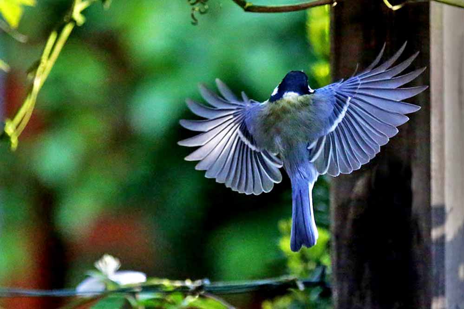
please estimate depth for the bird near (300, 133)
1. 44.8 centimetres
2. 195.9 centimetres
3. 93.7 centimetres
3.
